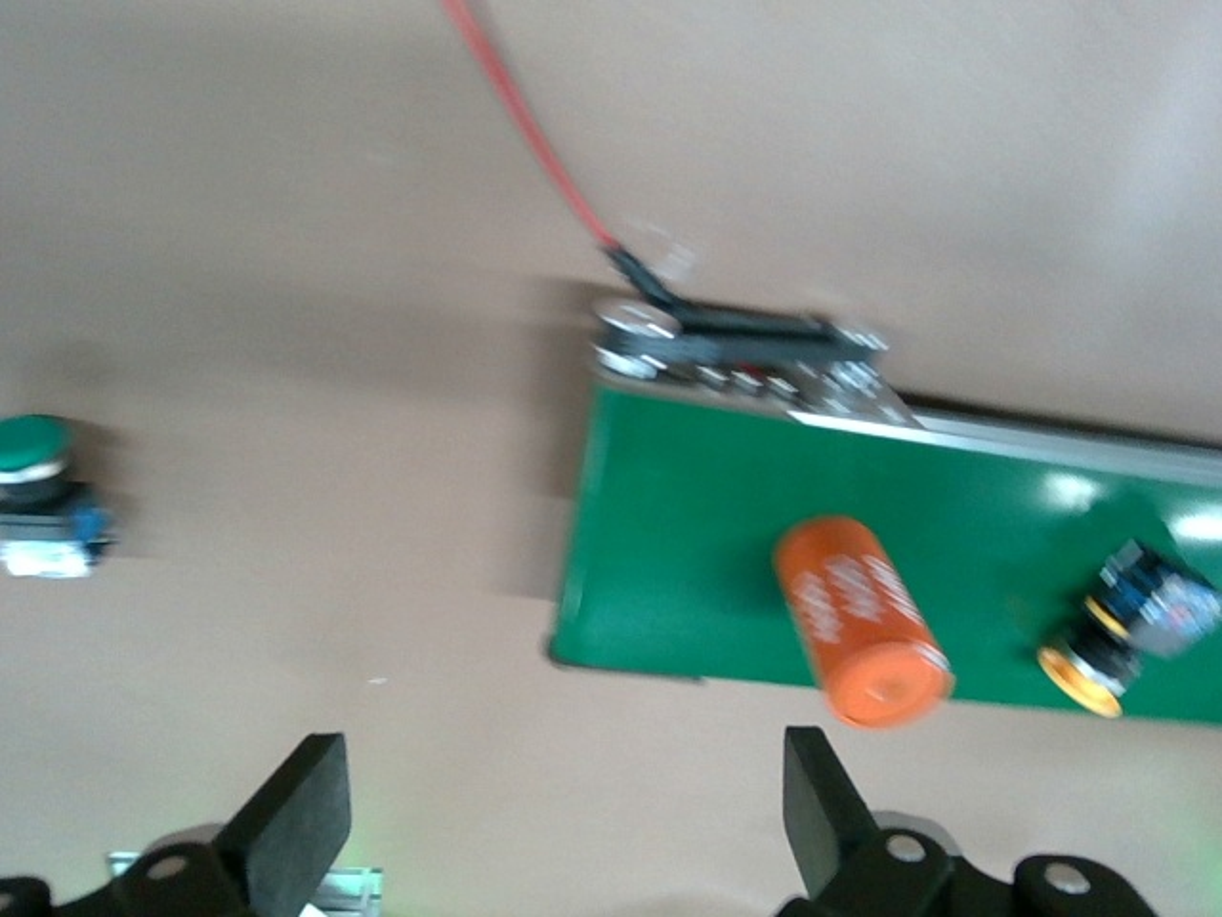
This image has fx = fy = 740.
**Pushing the green button seen at x=31, y=438 in a straight line until it touches the orange cylinder seen at x=875, y=658: which way does the green button seen at x=31, y=438 travel in the camera's view, right or left?**
right

**Drawing a vertical divider line midway between the green button seen at x=31, y=438 and the orange cylinder seen at x=875, y=658, which side of it is the orange cylinder seen at x=875, y=658 on, right or left?**
right

